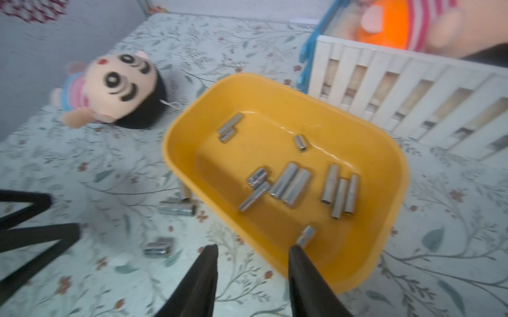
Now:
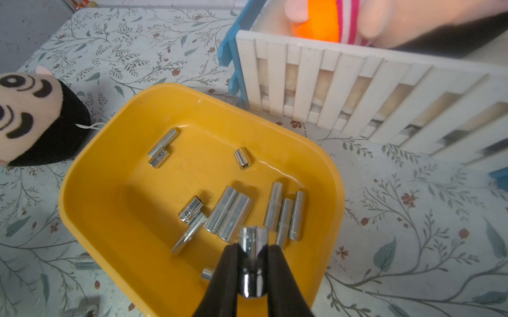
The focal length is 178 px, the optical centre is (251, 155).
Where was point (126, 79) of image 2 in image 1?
[195, 71]
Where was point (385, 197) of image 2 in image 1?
[433, 191]
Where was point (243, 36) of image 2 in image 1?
[323, 40]
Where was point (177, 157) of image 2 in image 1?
[241, 136]
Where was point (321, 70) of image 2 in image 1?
[387, 72]
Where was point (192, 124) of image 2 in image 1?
[255, 111]
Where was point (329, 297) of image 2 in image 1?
[379, 266]
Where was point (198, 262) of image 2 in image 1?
[261, 221]
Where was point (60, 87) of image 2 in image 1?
[155, 69]
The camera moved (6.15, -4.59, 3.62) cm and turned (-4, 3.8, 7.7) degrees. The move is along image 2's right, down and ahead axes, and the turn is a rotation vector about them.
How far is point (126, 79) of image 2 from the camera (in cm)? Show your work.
Same point in image 1: (195, 71)
Lens distortion: small, but non-square pixels can throw off triangulation
Depth by eye ≈ 33.1 cm
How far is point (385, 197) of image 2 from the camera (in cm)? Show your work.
Same point in image 1: (433, 191)
Lens distortion: small
With the camera's turn undone = (433, 191) rotated by (4, -3.8, -7.7) degrees = (411, 154)
Shift in y = 154 - 197 = -43 px
Pixels from centre = 154 - 155 = -1 px
Depth = (focal length * move down - pixels from centre * move ahead) / shift = (178 * (-4.59) - (-1) * 3.62) / (-43) = (-817.02 - (-3.62)) / (-43) = -813.4 / (-43) = 18.9 cm
